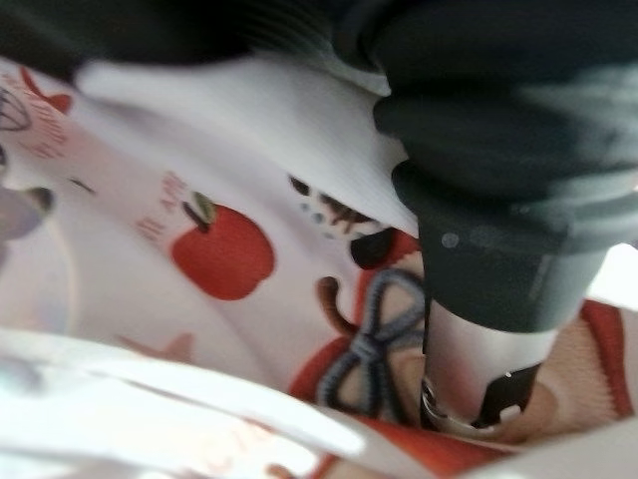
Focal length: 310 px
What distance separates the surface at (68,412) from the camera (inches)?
approx. 4.4 in
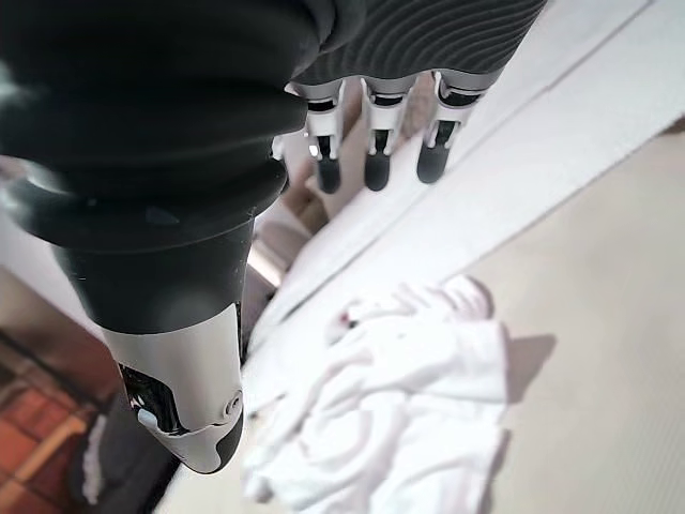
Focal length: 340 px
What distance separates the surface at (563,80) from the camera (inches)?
approx. 24.8 in
